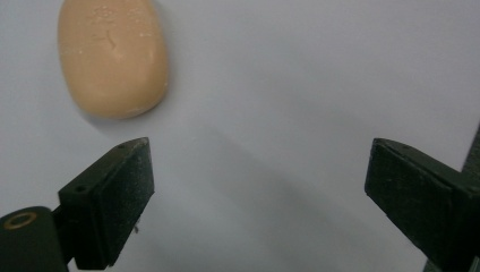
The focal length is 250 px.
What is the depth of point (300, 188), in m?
0.138
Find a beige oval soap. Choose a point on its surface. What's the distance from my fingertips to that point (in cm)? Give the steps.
Where the fingertips would meet: at (259, 150), depth ≈ 11.2 cm
Beige oval soap: at (112, 51), depth ≈ 12.8 cm
Ahead = object depth − fingertip depth = 12.8 − 11.2 = 1.6 cm
Right of the fingertips ≈ -7.5 cm
Down from the fingertips ≈ -5.0 cm
Distance = √(ahead² + right² + down²) = √(1.6² + (-7.5)² + (-5.0)²) = 9.2 cm
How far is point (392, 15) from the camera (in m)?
0.170
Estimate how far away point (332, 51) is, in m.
0.160
